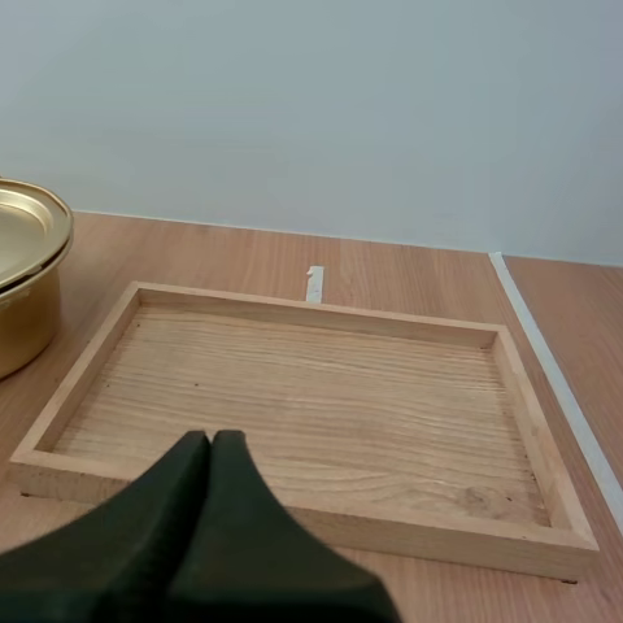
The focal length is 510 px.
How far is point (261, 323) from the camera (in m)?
0.348
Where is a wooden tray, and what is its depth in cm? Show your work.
Location: (395, 427)
Endpoints: (61, 382), (559, 456)
Span in pixels = √((559 − 61)² + (456 − 382)²) = 503 px
Real span ≈ 25.9 cm
Depth = focal length × real span ÷ span in pixels = 510 × 25.9 ÷ 503 = 26.3 cm
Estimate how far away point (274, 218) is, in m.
0.478
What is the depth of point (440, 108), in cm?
40.1
